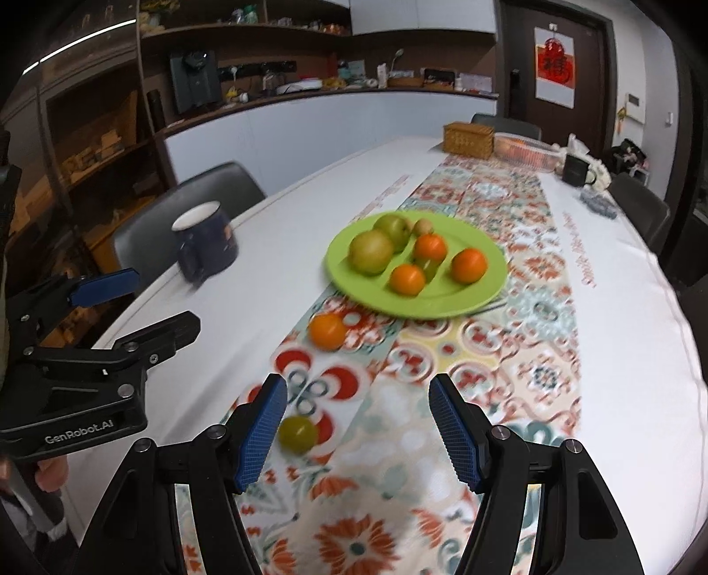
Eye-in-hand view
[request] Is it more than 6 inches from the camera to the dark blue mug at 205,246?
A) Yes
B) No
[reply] A
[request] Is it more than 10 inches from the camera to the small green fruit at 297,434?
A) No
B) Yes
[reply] A
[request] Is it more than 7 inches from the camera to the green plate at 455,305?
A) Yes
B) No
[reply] A
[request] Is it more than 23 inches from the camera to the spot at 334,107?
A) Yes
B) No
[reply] A
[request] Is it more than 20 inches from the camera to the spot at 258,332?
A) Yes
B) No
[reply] B
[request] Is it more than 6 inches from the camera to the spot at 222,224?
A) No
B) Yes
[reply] B
